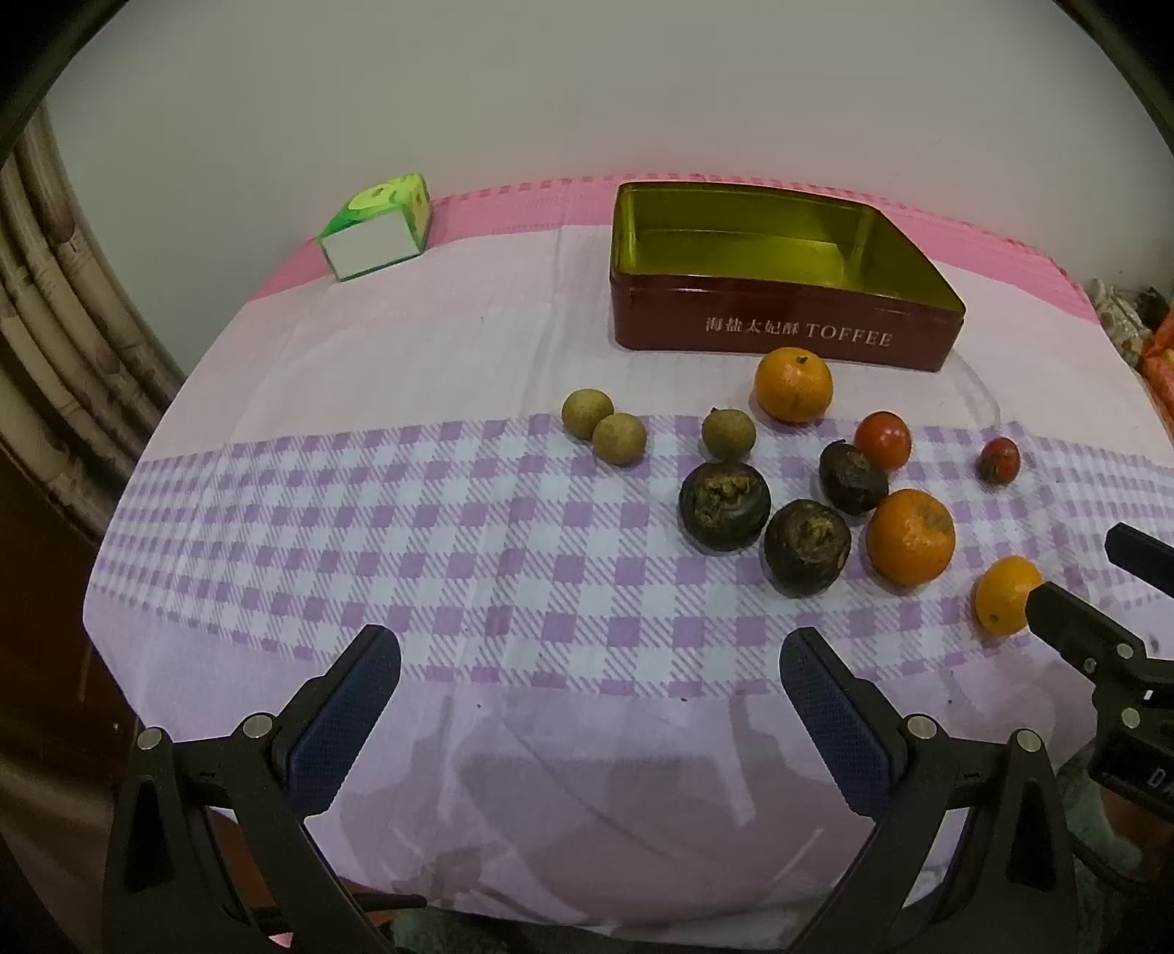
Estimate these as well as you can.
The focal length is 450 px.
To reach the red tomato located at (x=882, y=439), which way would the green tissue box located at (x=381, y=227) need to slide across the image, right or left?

right

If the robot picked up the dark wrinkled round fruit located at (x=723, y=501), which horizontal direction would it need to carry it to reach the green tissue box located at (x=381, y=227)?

left

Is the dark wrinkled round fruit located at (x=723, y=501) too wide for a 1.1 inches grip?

yes

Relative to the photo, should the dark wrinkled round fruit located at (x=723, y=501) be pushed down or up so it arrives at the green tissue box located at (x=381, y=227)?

up

